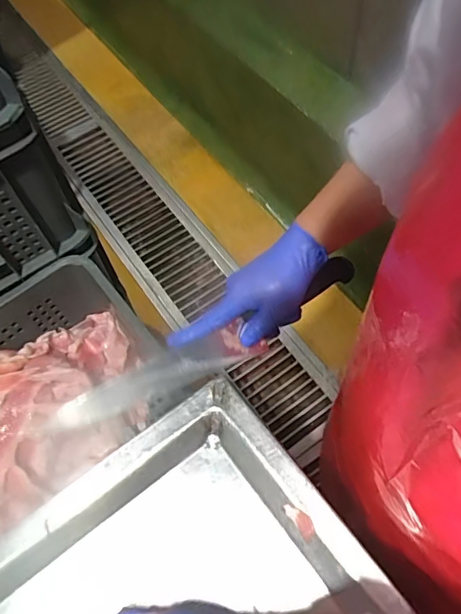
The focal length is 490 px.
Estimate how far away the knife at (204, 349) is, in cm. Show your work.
Opposite edges: (59, 430), (353, 270)
Actual span across the line of sight ≈ 34.9 cm
Span in pixels = √((353 − 59)² + (430 − 270)²) = 335 px
Distance = focal length × actual span ÷ span in pixels = 490 × 34.9 ÷ 335 = 51.0 cm
